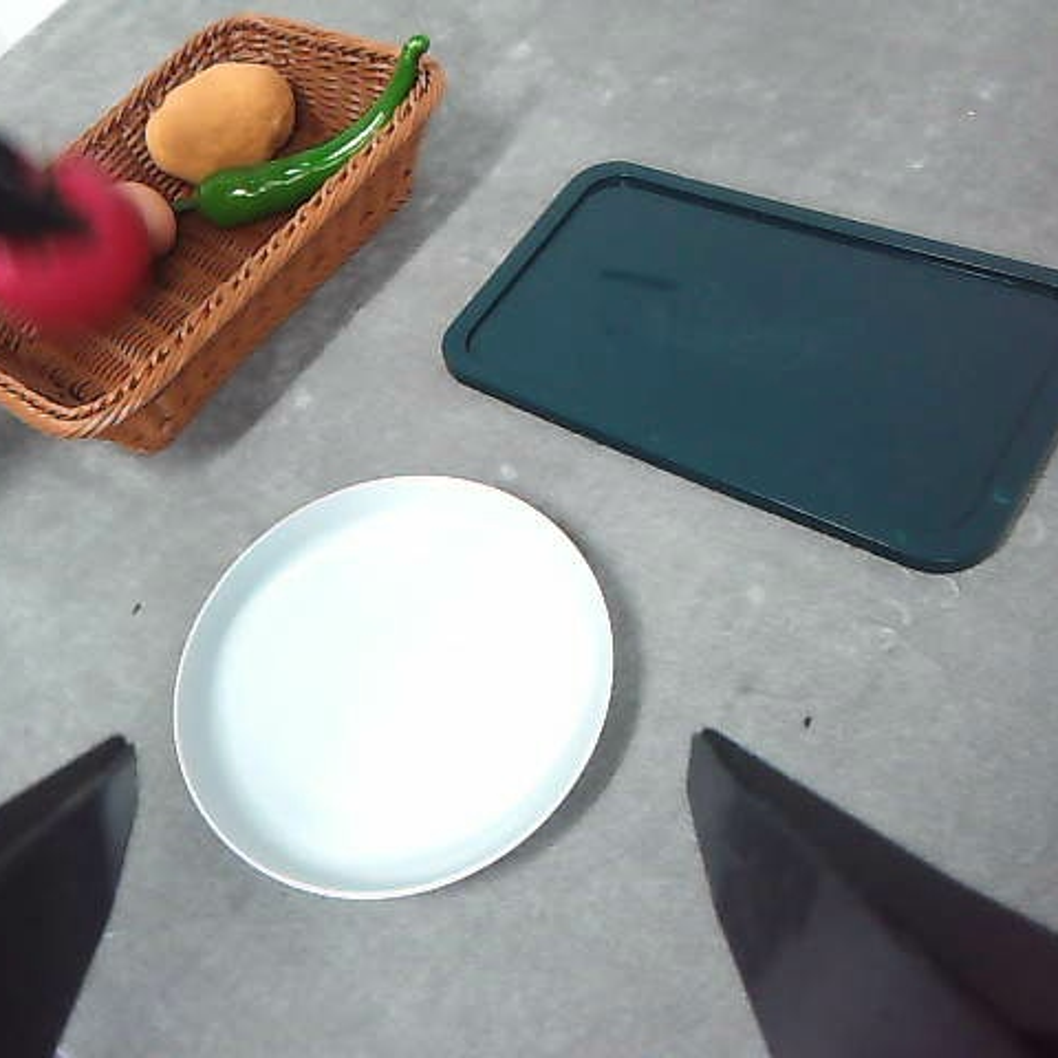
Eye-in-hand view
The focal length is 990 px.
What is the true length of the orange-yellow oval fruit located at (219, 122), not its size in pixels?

91 mm.

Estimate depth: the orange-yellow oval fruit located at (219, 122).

575 mm.

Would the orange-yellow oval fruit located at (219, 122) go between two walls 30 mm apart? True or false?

False.

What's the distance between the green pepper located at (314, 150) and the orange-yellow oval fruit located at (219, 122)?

63 mm.

